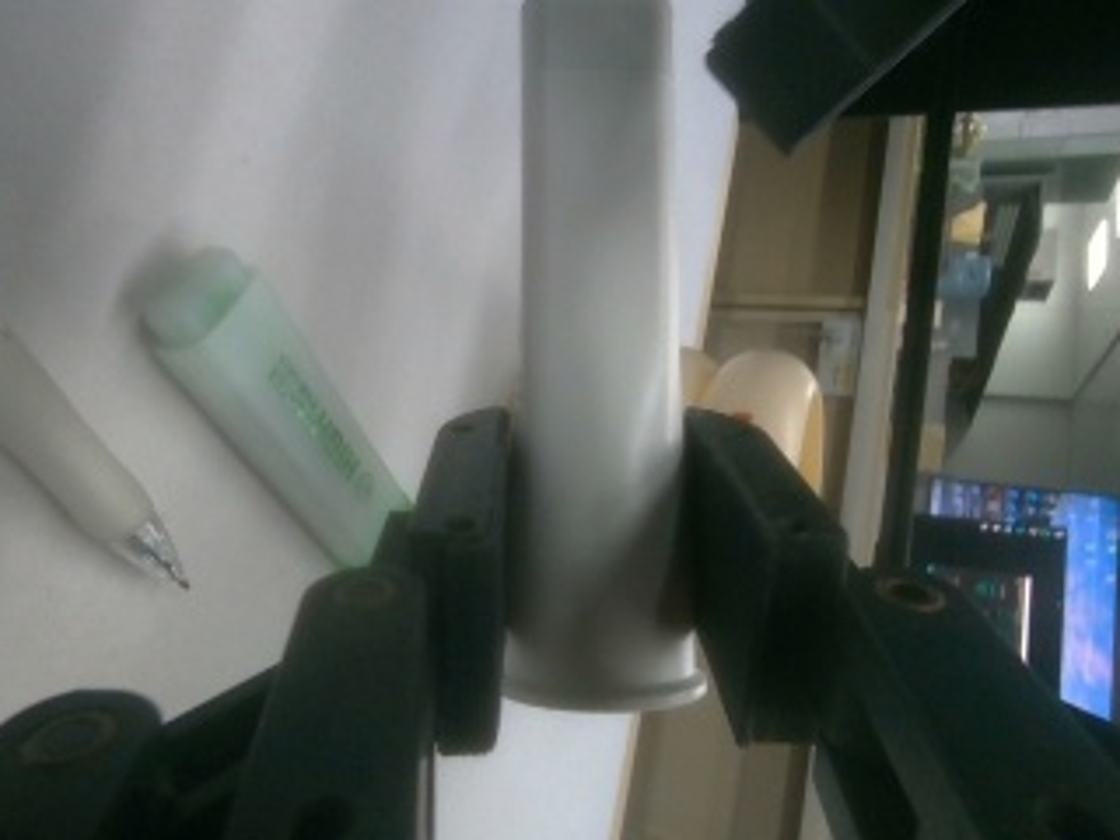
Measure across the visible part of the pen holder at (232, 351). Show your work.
Real span ~ 2.4 cm
Edge pixels: (235, 447), (322, 371)
Span in pixels = sqrt((322 - 235)**2 + (447 - 371)**2) = 116 px
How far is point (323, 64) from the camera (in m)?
0.177
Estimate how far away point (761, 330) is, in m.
1.545
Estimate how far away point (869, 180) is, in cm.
156.2
